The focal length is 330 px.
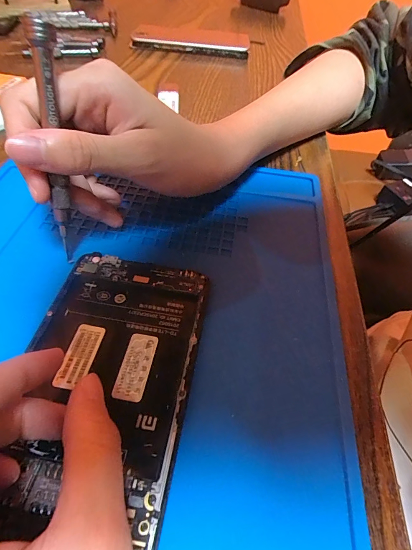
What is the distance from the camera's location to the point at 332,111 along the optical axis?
0.277 metres

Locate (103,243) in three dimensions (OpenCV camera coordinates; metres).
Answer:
(-0.060, -0.019, 0.192)

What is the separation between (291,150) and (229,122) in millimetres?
92

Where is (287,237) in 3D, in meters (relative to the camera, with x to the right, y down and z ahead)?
(0.052, -0.024, 0.208)

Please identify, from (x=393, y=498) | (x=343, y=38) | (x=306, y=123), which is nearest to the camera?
(x=393, y=498)

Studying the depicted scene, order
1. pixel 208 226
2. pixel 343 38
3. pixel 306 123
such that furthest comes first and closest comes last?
pixel 343 38 > pixel 306 123 > pixel 208 226

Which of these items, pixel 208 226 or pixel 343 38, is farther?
pixel 343 38

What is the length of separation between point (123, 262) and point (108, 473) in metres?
0.108

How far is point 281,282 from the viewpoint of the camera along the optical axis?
18.4 centimetres

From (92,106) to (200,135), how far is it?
60mm

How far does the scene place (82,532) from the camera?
7.8cm

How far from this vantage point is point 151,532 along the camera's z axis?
10.5 cm

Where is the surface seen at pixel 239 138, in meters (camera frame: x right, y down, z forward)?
(0.021, -0.085, 0.203)

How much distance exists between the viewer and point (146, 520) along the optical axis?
0.349ft

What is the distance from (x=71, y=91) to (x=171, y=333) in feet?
0.384

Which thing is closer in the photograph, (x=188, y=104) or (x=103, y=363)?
(x=103, y=363)

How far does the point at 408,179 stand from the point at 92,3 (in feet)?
2.377

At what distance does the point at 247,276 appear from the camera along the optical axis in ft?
0.611

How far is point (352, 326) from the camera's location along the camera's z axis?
16.9cm

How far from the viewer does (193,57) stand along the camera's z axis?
0.418 m

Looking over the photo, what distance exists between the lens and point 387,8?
294mm

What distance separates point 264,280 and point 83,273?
0.323 ft

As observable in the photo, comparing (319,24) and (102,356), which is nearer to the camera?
(102,356)
